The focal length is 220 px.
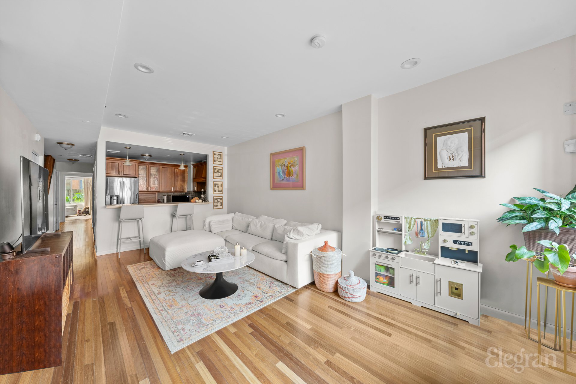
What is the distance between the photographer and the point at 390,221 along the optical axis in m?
2.86

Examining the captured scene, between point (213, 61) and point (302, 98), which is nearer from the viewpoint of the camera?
point (213, 61)

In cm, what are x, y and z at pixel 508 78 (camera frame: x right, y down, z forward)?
(219, -113, 221)

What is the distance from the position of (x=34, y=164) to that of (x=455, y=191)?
172 inches

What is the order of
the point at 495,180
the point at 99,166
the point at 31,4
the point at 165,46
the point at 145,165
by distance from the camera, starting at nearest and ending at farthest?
the point at 31,4
the point at 165,46
the point at 495,180
the point at 99,166
the point at 145,165

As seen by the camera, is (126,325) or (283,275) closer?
(126,325)

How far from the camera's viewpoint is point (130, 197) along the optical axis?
250 inches

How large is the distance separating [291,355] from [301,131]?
11.2ft

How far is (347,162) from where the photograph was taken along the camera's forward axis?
3242 mm

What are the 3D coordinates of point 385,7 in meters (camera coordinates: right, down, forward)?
(0.68, -1.28, 1.55)

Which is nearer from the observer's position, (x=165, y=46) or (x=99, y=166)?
(x=165, y=46)

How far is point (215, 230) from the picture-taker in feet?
15.8

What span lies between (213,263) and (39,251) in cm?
154

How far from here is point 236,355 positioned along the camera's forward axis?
1810 mm

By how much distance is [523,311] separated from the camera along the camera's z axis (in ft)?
7.08

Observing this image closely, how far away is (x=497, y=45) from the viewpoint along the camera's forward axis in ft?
6.57

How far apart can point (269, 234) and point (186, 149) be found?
10.2ft

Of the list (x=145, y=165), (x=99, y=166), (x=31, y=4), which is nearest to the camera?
(x=31, y=4)

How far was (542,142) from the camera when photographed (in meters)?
2.05

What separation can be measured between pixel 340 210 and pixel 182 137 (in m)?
3.94

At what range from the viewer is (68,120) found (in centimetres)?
301

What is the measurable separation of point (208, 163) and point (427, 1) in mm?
5308

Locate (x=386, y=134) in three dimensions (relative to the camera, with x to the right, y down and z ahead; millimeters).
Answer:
(1355, -792, 3043)
